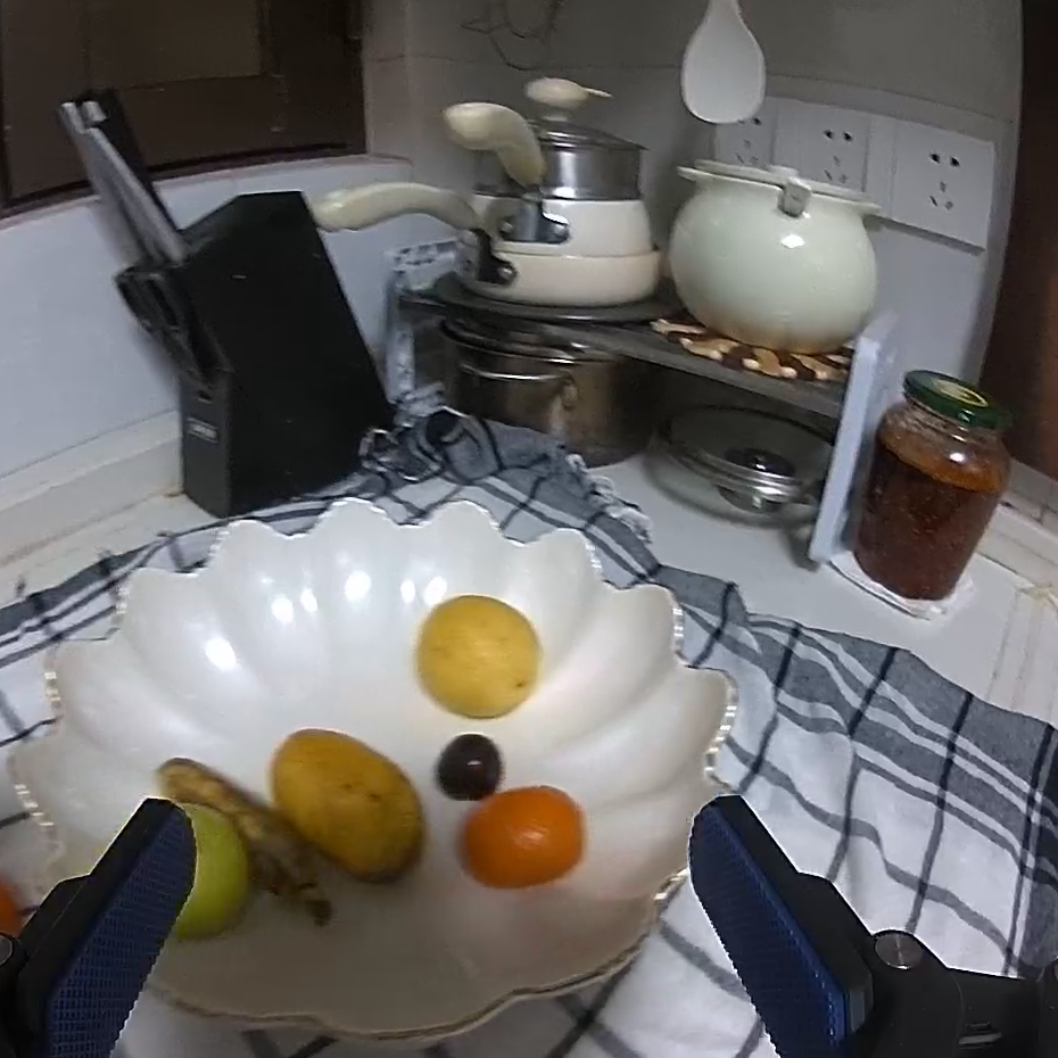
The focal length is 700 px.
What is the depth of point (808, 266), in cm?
38.4
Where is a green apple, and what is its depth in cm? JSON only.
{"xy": [218, 882], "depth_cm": 22.1}
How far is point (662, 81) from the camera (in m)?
0.491
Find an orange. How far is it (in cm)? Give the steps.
Pixel: (522, 835)
Edge pixels: (462, 842), (584, 832)
Size in pixels = √((584 - 462)² + (842 - 832)²) = 122 px
True size ≈ 4.5 cm
Distance = focal length × true size / size in pixels = 700 × 4.5 / 122 = 25.8 cm
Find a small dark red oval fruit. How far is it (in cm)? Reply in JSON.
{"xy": [472, 759], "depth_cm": 29.1}
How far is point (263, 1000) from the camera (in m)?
0.192
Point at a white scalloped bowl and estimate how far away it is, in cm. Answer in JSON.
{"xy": [282, 635], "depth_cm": 36.8}
